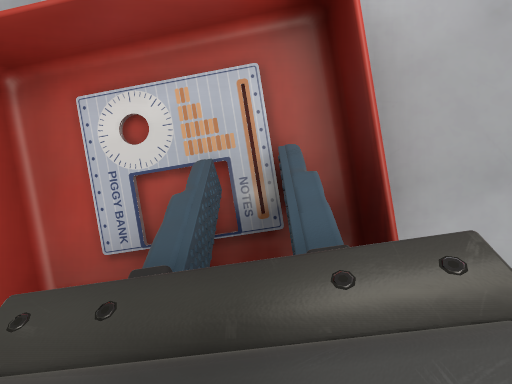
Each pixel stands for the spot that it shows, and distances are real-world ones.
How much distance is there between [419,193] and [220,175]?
0.115m

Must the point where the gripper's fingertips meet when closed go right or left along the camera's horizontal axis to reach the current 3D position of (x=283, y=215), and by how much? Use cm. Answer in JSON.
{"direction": "right", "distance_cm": 2.0}

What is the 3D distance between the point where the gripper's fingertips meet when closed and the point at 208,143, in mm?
32

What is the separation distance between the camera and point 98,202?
173 mm

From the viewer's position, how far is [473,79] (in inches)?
6.45

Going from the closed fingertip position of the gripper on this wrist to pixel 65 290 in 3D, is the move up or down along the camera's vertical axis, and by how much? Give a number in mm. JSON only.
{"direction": "down", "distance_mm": 36}

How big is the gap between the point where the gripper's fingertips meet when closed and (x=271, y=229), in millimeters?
38

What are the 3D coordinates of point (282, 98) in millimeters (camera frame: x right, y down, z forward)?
(15, -53, 169)

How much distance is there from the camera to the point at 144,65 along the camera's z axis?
0.569 feet

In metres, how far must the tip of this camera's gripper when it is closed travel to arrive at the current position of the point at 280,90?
0.052

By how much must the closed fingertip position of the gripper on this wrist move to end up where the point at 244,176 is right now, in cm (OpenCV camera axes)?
(-0.3, 0.3, 1.5)

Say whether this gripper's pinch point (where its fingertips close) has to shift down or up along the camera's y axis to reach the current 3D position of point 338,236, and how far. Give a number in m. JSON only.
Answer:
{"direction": "down", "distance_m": 0.025}

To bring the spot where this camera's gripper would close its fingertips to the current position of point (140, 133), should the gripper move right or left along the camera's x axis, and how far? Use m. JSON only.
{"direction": "left", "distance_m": 0.065}

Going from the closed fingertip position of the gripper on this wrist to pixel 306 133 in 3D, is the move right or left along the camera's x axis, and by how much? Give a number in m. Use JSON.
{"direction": "right", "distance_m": 0.033}

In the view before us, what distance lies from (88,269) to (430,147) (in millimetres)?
214

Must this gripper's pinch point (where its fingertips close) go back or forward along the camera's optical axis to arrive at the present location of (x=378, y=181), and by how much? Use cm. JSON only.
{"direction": "back", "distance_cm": 2.7}

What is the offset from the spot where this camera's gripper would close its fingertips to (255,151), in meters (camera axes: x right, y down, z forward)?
(0.003, -0.011, 0.014)

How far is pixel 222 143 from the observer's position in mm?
167

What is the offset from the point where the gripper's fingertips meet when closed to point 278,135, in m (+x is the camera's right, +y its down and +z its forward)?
(0.017, -0.021, 0.017)
